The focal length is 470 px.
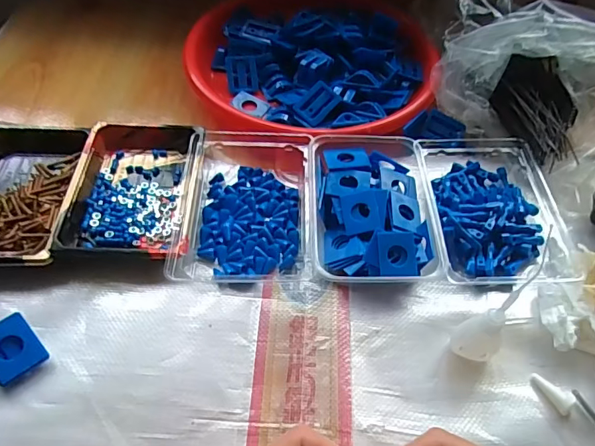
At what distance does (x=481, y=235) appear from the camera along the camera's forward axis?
16.37 inches

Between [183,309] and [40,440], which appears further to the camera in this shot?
[183,309]

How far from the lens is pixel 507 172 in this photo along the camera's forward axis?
19.25 inches

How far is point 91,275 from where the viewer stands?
413 mm

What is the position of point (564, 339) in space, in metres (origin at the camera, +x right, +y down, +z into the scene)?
(0.210, 0.092, 0.357)

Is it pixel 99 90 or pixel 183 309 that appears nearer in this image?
pixel 183 309

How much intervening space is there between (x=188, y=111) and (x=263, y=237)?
0.21m

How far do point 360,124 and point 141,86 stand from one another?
27.7 centimetres

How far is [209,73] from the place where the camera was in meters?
0.57

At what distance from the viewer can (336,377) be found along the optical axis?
0.36m

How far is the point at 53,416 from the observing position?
0.34m

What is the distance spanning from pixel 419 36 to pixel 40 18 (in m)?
0.51

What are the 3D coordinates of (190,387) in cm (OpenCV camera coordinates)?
(-7.8, 12.2, 35.7)

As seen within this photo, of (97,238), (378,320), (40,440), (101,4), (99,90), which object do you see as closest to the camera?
(40,440)

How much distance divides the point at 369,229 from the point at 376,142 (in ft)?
0.36

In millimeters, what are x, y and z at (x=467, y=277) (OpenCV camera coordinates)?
(151, 49, 411)

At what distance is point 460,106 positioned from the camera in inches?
20.86

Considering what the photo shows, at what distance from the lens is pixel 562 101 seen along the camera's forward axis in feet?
1.69

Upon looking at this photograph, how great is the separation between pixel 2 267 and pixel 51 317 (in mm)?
70

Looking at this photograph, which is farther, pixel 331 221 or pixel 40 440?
pixel 331 221

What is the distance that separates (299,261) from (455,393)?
0.17 meters

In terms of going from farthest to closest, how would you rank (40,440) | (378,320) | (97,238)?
(97,238) > (378,320) > (40,440)

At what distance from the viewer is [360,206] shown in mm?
426
